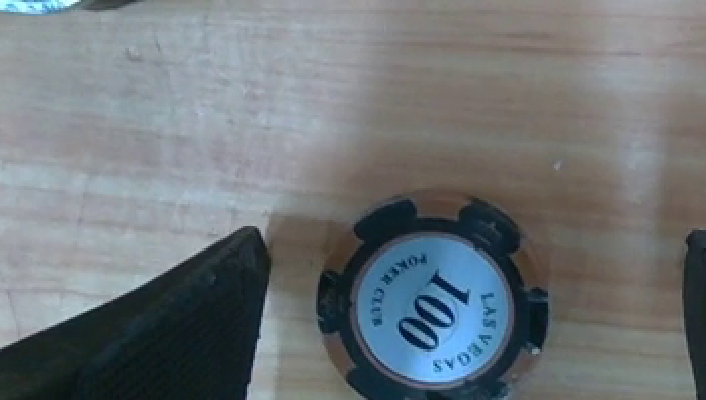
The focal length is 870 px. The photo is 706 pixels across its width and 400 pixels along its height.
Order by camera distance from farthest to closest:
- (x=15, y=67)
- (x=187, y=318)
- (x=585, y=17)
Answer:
(x=15, y=67) → (x=585, y=17) → (x=187, y=318)

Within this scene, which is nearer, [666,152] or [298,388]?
[666,152]

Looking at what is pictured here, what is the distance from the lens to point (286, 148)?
0.156 meters

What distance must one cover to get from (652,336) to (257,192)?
74 millimetres

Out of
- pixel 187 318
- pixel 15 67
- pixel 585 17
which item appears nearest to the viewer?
pixel 187 318

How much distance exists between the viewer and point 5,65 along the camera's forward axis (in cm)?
16.3

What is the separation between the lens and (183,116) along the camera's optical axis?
0.519 ft

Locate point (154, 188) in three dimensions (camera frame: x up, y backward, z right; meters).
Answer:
(0.002, -0.162, -0.034)

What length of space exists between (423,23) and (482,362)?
2.32 inches

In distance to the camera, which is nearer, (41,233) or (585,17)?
(585,17)

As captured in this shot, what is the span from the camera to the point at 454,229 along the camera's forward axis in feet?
0.478

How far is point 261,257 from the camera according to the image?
153 mm

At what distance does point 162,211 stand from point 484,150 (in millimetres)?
58

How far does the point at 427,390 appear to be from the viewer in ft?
0.501

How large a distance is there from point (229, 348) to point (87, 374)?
0.044m

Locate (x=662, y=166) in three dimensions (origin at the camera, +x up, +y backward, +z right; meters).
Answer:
(0.006, -0.143, 0.053)

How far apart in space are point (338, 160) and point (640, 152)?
0.052 m

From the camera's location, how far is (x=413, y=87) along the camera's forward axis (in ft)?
0.489

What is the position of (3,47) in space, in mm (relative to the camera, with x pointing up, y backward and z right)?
(27, -162, -59)

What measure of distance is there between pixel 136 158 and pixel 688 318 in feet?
0.326

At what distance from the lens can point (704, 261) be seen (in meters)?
0.127

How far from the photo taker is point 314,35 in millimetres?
150

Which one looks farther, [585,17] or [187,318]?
[585,17]
